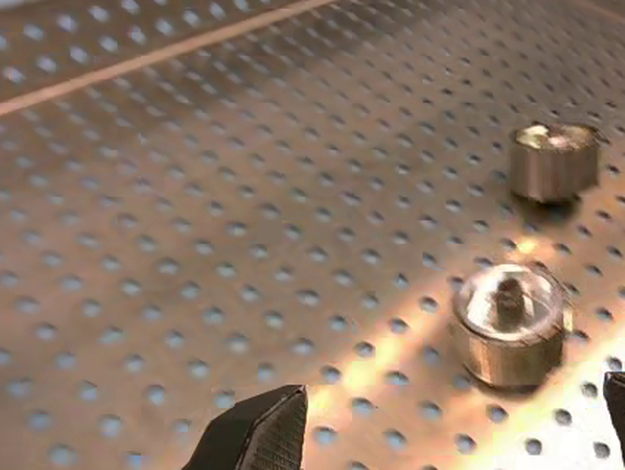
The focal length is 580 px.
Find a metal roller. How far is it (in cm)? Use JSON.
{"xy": [553, 159], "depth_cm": 28.2}
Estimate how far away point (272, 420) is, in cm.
8.8
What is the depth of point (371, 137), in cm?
33.2
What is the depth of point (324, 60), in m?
0.37
